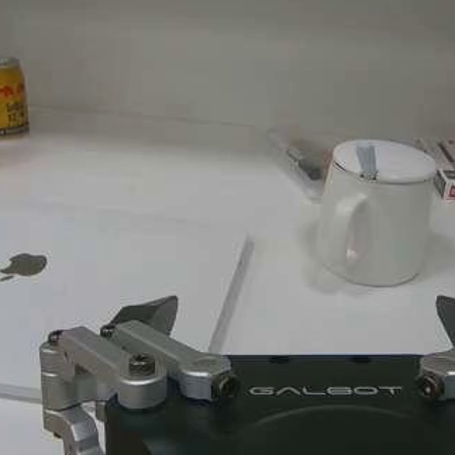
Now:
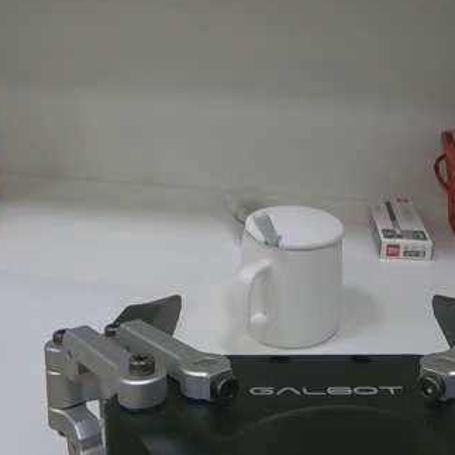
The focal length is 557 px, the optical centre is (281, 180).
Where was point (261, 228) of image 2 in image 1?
[360, 159]
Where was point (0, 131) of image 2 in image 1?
[27, 60]
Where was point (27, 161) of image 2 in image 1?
[56, 92]
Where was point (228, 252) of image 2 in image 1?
[288, 193]
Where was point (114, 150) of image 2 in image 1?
[150, 82]
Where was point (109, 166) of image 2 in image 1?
[144, 100]
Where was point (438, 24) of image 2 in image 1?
out of view
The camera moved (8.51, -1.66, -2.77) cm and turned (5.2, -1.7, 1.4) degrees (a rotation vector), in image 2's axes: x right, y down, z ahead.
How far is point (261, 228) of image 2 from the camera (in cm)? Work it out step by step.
Same point in image 1: (360, 159)
Lens distortion: small
Corrected for the turn = (360, 159) rotated by (-5.2, 1.7, -1.4) degrees = (377, 207)
Disparity in x = 377 - 261 = 116 px
Pixels from centre = 377 - 281 = 96 px
Depth = (focal length * move right - pixels from centre * move ahead) / disparity = (557 * 8.51 - 96 * (-2.77)) / 116 = (4740.07 - (-265.92)) / 116 = 5005.99 / 116 = 43.2 cm
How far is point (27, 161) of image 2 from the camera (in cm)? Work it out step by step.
Same point in image 1: (56, 92)
Lens distortion: small
Corrected for the turn = (56, 92) rotated by (-5.2, 1.7, -1.4) degrees = (76, 149)
Disparity in x = 76 - 27 = 49 px
Pixels from centre = 76 - 281 = -205 px
Depth = (focal length * move right - pixels from centre * move ahead) / disparity = (557 * 8.51 - (-205) * (-2.77)) / 49 = (4740.07 - 567.85) / 49 = 4172.22 / 49 = 85.1 cm
